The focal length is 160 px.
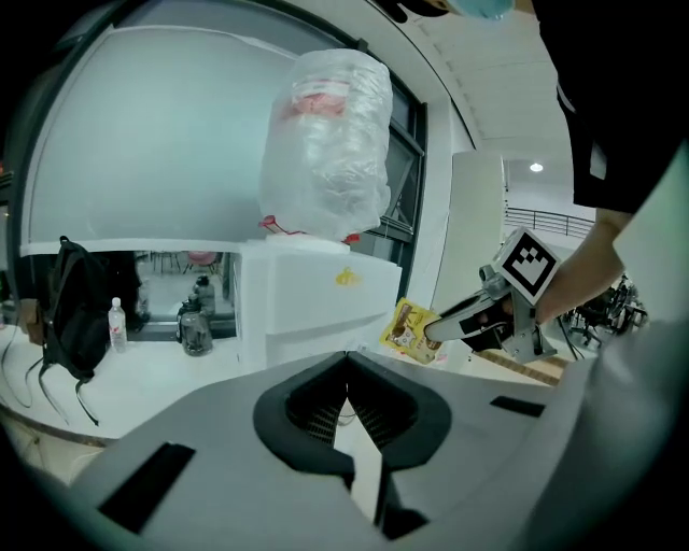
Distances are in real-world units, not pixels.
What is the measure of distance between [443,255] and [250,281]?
1495 mm

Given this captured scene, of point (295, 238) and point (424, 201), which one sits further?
point (424, 201)

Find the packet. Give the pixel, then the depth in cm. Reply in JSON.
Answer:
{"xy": [410, 328], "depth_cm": 23.2}

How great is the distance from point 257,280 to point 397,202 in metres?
1.653

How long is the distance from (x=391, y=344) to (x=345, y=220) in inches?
8.77

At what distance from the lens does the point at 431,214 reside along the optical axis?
1359mm

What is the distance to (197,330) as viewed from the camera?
18.25 inches

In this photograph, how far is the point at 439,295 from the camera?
1307 millimetres

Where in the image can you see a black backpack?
(67,315)

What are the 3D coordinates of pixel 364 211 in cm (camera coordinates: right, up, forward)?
(3.4, 11.2, 27.3)

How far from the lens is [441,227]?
4.211 ft

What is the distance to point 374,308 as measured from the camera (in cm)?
32.6

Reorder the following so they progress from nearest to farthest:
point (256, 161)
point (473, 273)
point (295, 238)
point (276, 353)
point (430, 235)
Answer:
1. point (276, 353)
2. point (295, 238)
3. point (256, 161)
4. point (473, 273)
5. point (430, 235)

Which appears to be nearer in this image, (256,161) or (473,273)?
(256,161)

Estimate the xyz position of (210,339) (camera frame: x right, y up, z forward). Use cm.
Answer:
(-54.1, -26.0, 51.8)

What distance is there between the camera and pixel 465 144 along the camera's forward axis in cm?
145.3

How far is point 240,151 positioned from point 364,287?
0.876 metres

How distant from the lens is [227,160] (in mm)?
569

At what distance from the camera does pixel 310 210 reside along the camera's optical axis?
0.861ft
